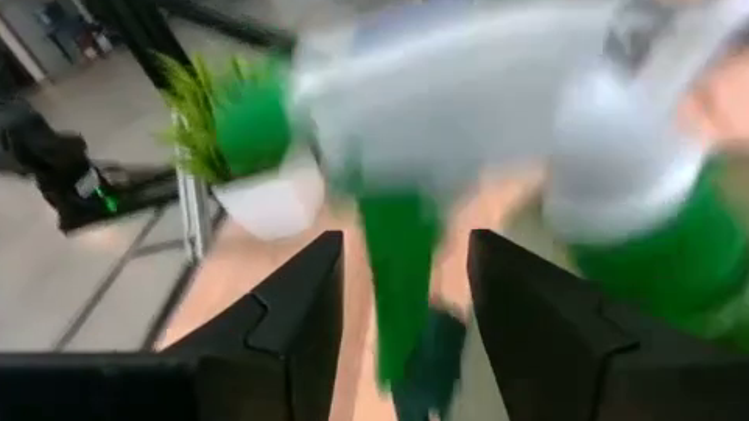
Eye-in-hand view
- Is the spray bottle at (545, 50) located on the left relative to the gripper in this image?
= No
